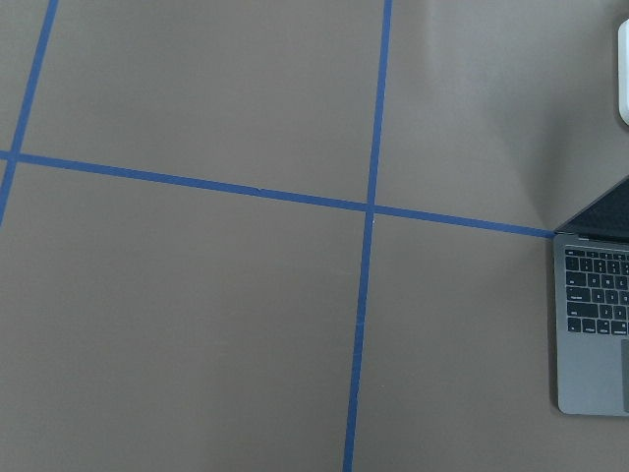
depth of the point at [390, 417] ~50.6 cm
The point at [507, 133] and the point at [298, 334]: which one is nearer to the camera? The point at [298, 334]
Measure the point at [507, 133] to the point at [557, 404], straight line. ~33.7 cm
